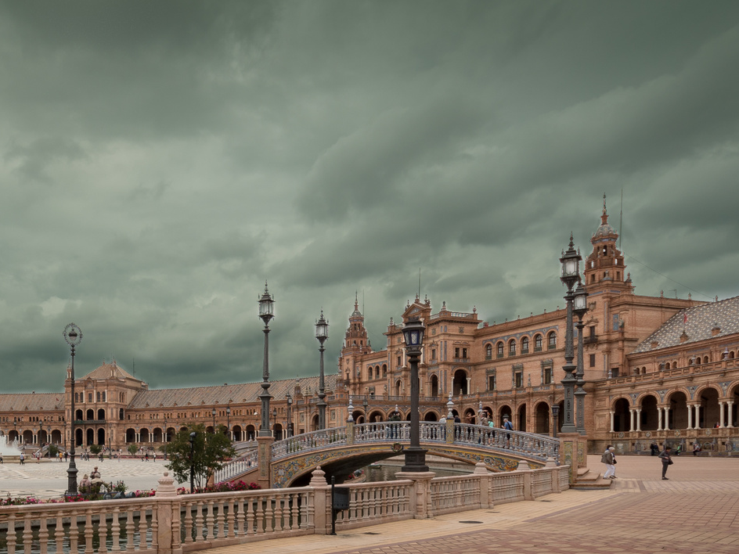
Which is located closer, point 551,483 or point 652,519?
point 652,519

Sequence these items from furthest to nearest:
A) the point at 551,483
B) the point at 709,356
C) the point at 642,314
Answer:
1. the point at 642,314
2. the point at 709,356
3. the point at 551,483

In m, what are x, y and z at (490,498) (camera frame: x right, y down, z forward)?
(2.56, 5.22, 20.02)

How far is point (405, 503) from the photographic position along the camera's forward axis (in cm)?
1724

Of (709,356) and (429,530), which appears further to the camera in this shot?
(709,356)

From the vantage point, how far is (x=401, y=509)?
1708cm

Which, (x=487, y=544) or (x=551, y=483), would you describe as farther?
(x=551, y=483)

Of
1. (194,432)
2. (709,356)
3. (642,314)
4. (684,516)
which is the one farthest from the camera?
(642,314)

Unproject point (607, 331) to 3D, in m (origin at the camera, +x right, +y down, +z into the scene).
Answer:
(21.91, 5.14, 85.34)

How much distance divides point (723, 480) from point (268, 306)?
1768cm

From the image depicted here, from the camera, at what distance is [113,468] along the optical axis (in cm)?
6408

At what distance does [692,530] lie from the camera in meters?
16.1

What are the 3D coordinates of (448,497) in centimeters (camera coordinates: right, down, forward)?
(150, 491, 1863)

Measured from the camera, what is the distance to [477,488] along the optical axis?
19.7m

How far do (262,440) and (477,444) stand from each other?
9.00 meters

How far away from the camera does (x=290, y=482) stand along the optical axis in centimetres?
3590

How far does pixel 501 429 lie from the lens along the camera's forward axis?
31412 millimetres

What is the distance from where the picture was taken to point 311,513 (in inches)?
571

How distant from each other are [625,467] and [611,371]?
130 feet

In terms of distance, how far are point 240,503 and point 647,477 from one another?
2608cm

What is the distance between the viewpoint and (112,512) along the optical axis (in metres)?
10.8

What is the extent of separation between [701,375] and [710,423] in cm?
613

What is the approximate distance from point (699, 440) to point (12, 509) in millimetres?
60923
